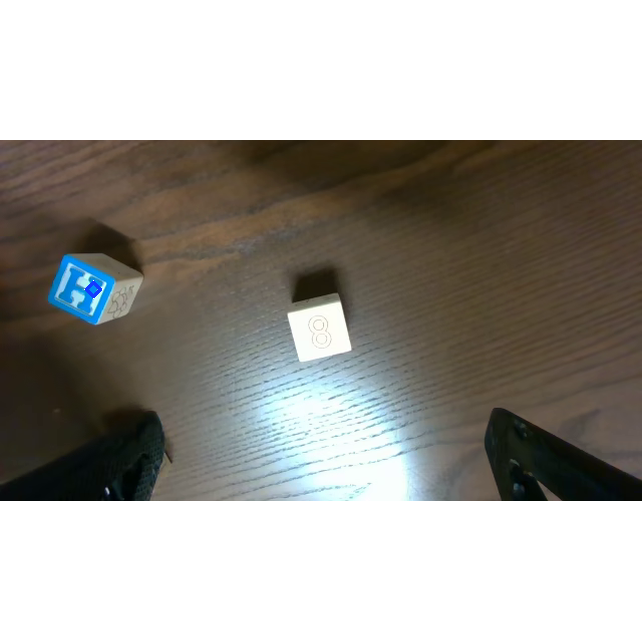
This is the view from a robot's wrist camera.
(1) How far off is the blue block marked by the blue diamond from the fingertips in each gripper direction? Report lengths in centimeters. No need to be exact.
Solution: 12 left, 1 up and 9 forward
